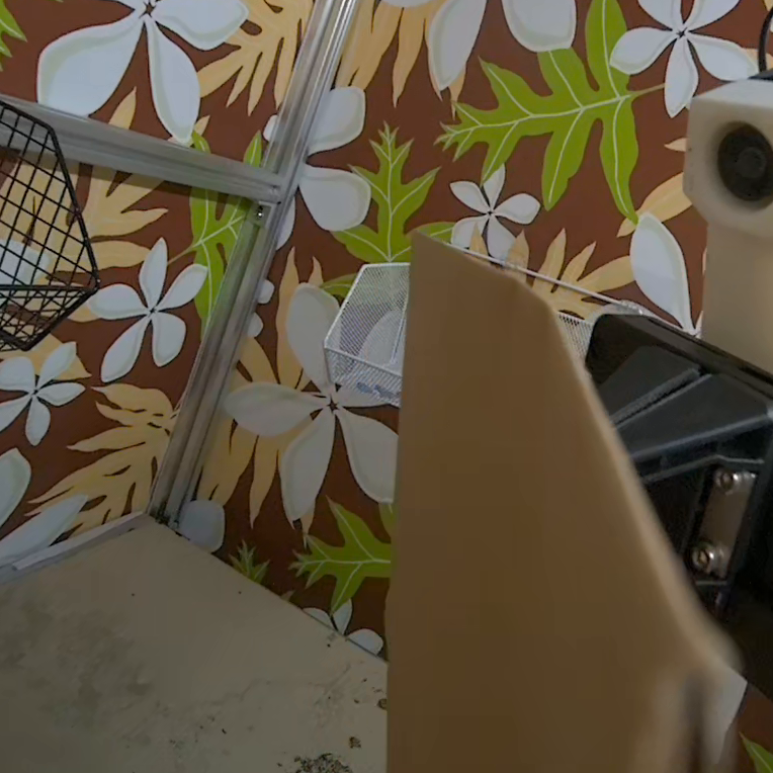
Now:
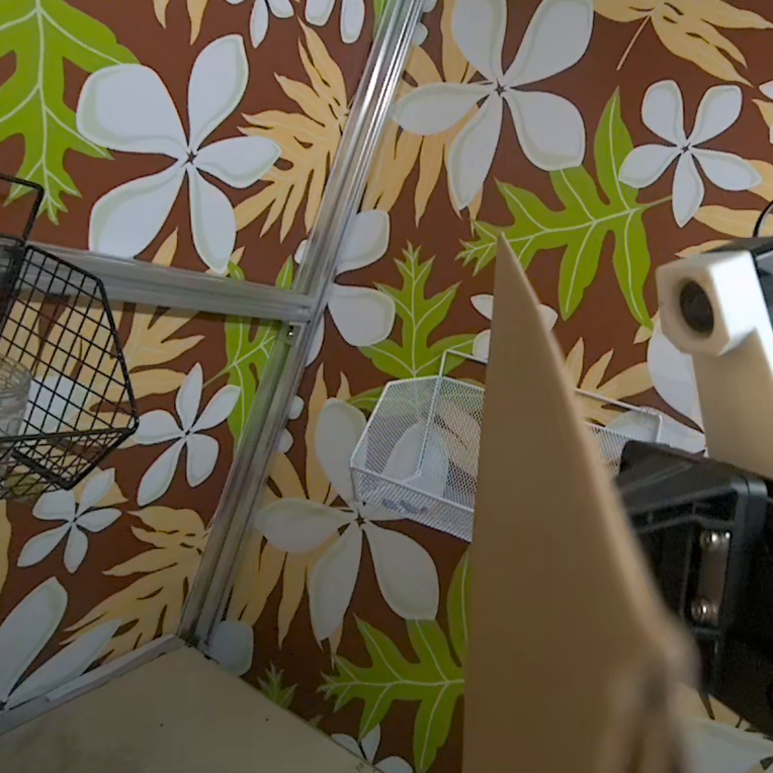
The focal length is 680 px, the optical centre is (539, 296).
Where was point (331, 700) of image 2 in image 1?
[303, 577]
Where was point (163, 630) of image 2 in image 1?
[132, 507]
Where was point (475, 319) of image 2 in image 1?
[454, 206]
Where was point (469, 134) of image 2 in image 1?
[453, 7]
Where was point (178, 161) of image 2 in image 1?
[135, 11]
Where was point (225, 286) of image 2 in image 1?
[189, 156]
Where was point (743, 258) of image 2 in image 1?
moved
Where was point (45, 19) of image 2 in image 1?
out of view
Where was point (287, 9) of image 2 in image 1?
out of view
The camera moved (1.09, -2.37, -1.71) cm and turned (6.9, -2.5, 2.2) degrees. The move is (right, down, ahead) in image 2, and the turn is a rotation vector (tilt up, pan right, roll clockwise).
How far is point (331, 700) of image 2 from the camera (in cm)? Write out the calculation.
In image 1: (303, 577)
Lens distortion: small, but non-square pixels can throw off triangulation
Depth by eye ~ 77.9 cm
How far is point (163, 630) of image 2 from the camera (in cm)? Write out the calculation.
In image 1: (132, 507)
Lens distortion: small, but non-square pixels can throw off triangulation
Depth by eye ~ 77.8 cm
